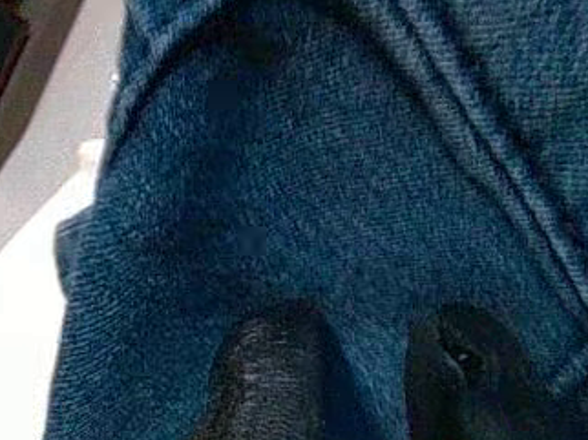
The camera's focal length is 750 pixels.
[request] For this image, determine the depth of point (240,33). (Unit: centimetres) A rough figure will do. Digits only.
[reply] 9
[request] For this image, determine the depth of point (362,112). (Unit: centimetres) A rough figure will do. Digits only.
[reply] 9
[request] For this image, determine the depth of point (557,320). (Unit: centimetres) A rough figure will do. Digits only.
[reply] 10
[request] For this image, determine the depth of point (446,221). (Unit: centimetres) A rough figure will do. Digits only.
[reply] 10
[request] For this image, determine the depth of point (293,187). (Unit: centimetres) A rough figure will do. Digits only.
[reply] 10
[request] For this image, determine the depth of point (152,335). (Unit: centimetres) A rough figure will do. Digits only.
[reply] 10
